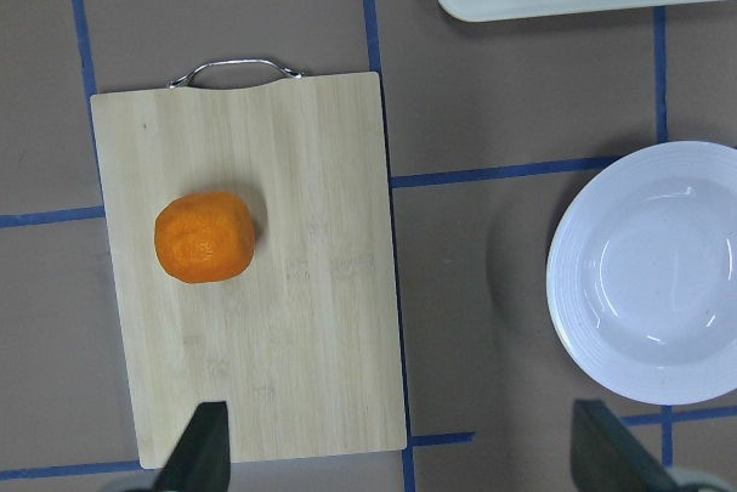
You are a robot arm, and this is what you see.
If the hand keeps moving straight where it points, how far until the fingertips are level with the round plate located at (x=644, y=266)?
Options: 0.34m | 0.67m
0.34m
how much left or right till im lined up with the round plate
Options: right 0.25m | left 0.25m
right 0.25m
